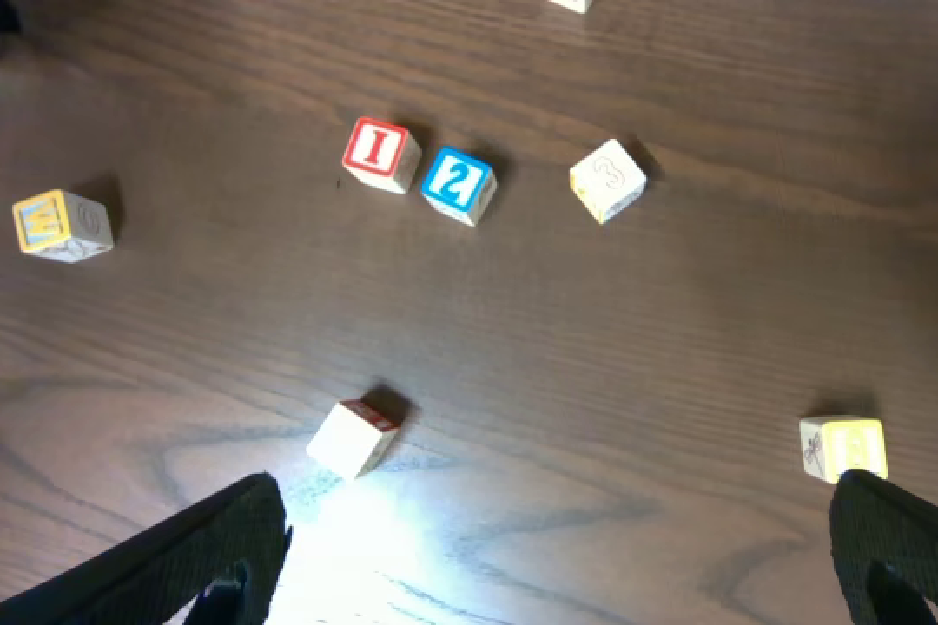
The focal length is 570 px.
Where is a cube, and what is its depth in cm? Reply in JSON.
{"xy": [607, 176], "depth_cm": 30.2}
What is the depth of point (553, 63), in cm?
34.3
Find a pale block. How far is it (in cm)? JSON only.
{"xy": [355, 434], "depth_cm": 29.1}
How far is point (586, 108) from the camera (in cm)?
33.9
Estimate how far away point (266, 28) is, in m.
0.355
